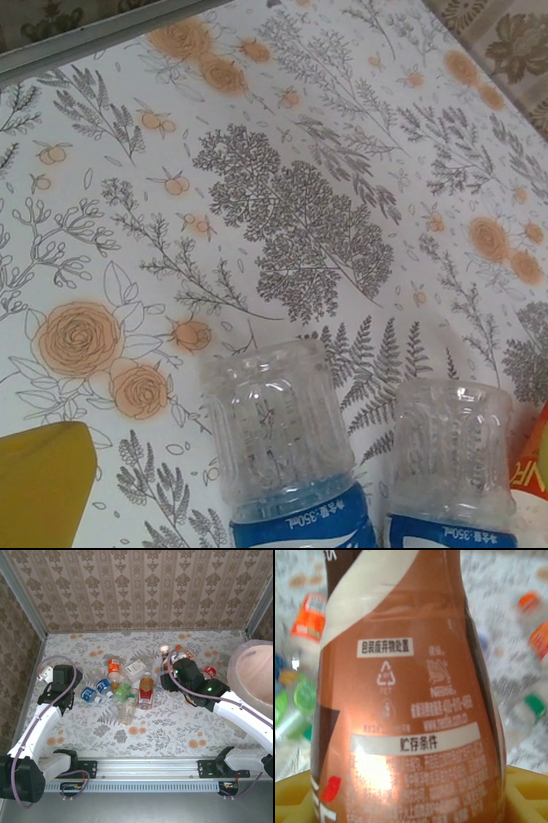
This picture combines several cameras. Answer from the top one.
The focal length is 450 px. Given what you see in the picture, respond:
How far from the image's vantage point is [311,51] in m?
0.36

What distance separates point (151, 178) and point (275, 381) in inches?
5.88

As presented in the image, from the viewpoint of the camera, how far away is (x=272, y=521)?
7.33 inches

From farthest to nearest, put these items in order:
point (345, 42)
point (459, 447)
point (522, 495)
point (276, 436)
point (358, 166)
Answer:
point (345, 42) → point (358, 166) → point (522, 495) → point (459, 447) → point (276, 436)

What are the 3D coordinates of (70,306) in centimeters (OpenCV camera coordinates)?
(-10.5, 1.7, 24.3)

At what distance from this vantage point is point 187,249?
10.77 inches

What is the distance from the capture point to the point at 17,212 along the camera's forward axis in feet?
0.82

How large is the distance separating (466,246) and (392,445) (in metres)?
0.17

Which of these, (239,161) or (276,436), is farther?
(239,161)

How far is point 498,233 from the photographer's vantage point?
363mm

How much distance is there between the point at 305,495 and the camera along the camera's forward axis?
0.19 m

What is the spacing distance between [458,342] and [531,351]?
7.0 centimetres

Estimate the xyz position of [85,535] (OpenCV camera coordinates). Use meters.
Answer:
(-0.086, 0.120, 0.212)

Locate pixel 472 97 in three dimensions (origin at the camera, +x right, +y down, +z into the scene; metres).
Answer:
(0.188, -0.167, 0.412)

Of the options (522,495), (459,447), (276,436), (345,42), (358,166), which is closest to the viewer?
(276,436)

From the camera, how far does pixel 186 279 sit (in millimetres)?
267

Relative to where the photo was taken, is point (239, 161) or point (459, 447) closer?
point (459, 447)

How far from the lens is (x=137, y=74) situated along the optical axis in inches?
11.93

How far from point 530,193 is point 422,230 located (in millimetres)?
139

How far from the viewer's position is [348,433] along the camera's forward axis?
0.27m

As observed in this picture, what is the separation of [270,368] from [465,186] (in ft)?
0.83

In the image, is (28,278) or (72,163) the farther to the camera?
(72,163)

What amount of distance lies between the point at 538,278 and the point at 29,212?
37.1 centimetres
